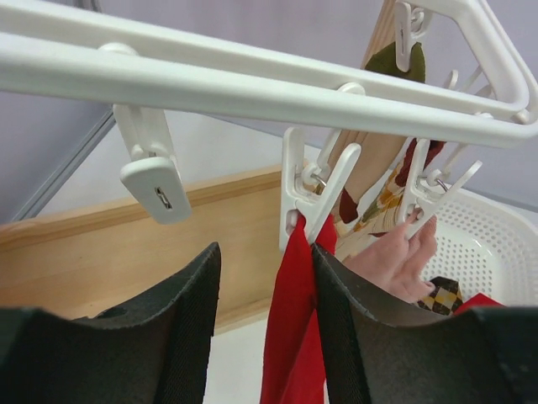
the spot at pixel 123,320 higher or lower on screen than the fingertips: Lower
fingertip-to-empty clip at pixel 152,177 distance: 2.4 in
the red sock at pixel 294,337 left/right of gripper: Right
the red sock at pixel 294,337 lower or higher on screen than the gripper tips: Lower
